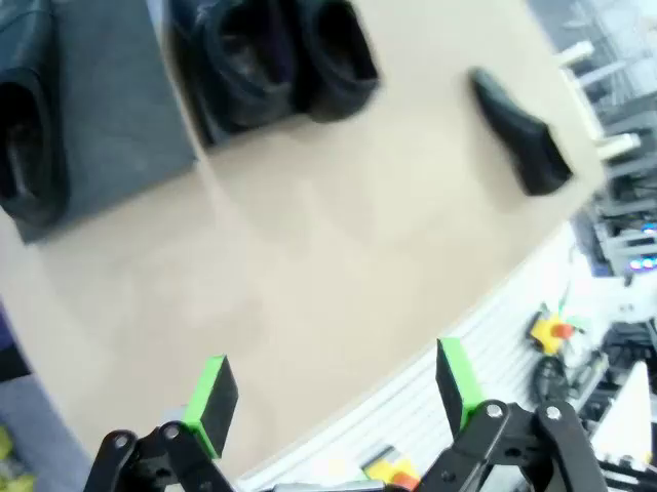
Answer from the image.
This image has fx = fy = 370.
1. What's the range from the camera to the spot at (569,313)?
Maybe 80.3 cm.
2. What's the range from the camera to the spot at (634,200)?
Maybe 198.0 cm.
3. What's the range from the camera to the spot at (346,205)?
Maybe 49.2 cm.
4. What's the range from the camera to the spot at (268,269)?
Maybe 44.7 cm.
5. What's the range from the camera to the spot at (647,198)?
Maybe 186.2 cm.
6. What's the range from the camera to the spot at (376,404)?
Maybe 63.5 cm.
